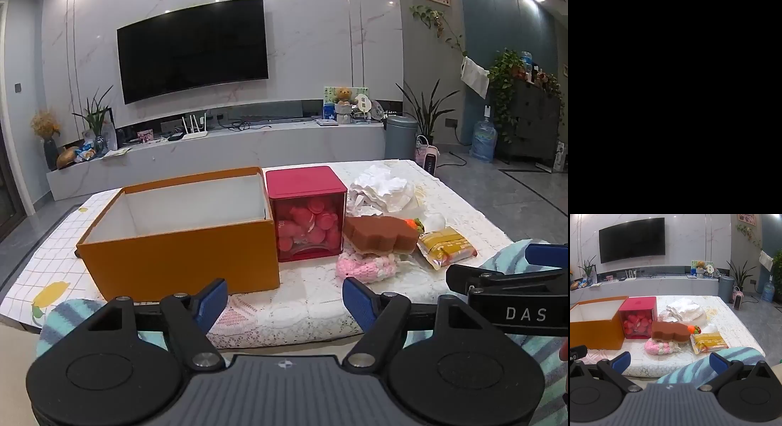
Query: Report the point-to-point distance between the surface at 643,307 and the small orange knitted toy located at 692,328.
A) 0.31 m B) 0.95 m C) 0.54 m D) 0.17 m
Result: D)
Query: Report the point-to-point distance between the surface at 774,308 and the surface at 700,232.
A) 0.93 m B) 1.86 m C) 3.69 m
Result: B)
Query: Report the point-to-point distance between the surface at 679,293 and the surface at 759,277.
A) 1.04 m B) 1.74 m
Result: B)
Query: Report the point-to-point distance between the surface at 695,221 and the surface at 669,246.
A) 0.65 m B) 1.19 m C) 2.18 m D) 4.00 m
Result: A)
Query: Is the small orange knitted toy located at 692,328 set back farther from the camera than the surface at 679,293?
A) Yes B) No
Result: B)
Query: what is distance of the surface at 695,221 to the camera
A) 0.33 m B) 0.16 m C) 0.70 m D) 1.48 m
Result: D)
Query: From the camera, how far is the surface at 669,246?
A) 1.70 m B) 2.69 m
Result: A)
